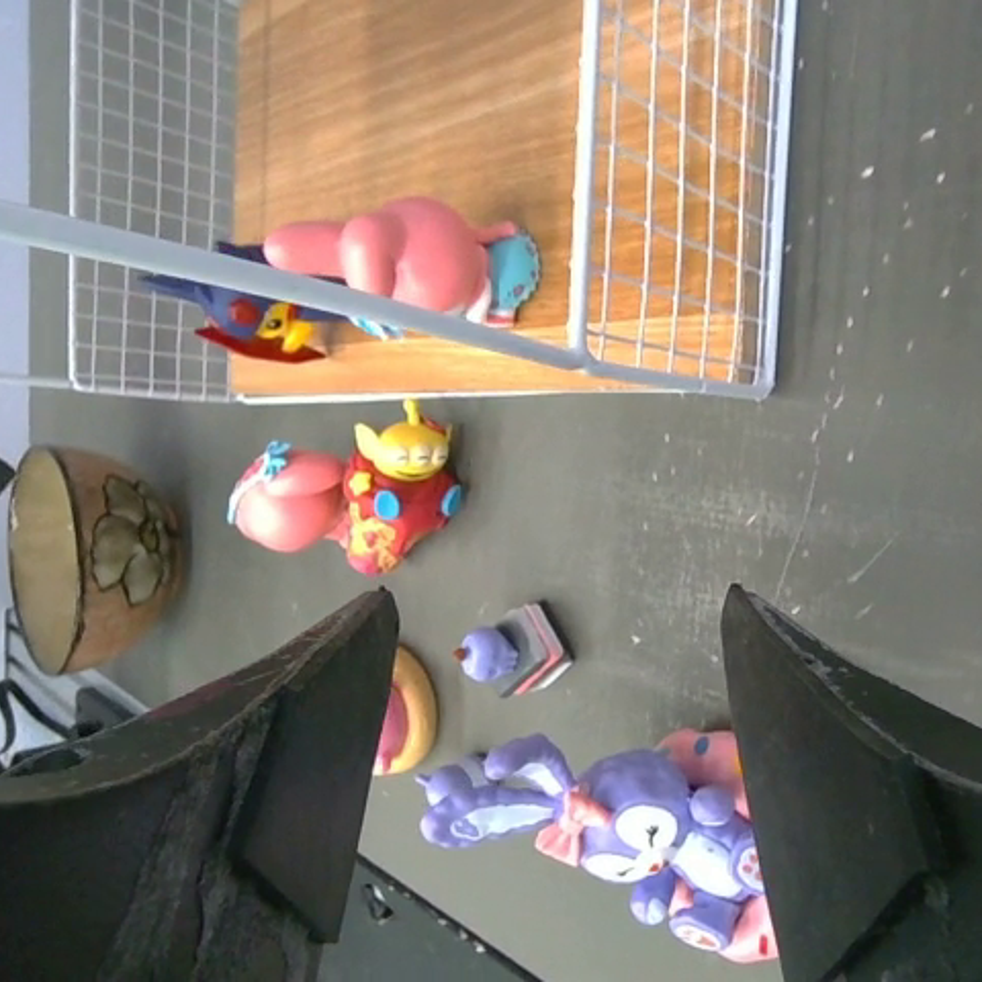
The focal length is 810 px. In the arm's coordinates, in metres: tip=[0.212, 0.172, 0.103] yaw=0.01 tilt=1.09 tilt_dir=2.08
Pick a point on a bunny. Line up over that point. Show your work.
Bunny: pixel (620, 819)
Spot straight below the gripper: (793, 577)
Gap right in the picture ~ -0.022 m
Gap up in the picture ~ -0.059 m
Picture right, in the arm's axes = (cos(yaw), sin(yaw)) = (cos(0.01), sin(0.01)) = (1.000, 0.010)
Picture up, in the arm's axes = (-sin(yaw), cos(yaw)) = (-0.010, 1.000)
Move = gap right * picture right + gap up * picture up = -0.022 * (1.000, 0.010) + (-0.059) * (-0.010, 1.000) = (-0.021, -0.059) m
Goal = tip + move = (0.212, 0.172) + (-0.021, -0.059) = (0.191, 0.113) m
Length of the move = sqrt((-0.021)**2 + (-0.059)**2) = 0.063 m
Lined up to begin with (within 0.02 m)? 0.063 >= 0.02, so no
